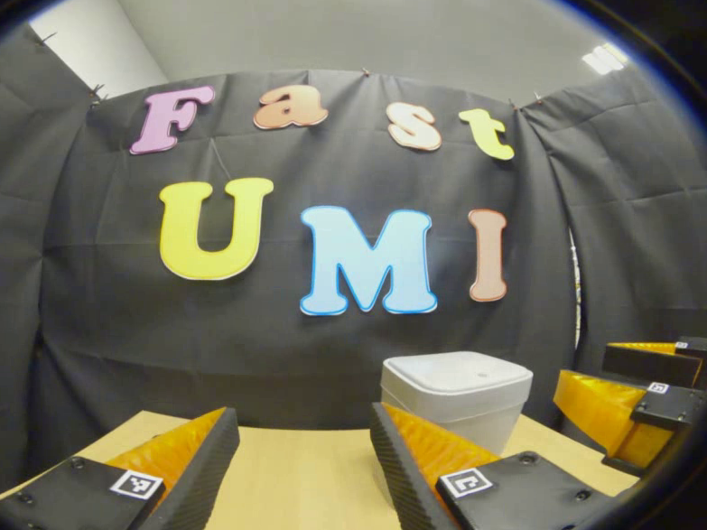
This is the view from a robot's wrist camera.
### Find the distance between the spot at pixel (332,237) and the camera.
About 78.2 cm.

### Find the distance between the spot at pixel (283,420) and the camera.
About 69.7 cm.

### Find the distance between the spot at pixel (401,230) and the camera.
About 82.0 cm.

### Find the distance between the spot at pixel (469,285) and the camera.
About 85.7 cm.

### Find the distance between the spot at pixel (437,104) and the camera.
About 96.7 cm.

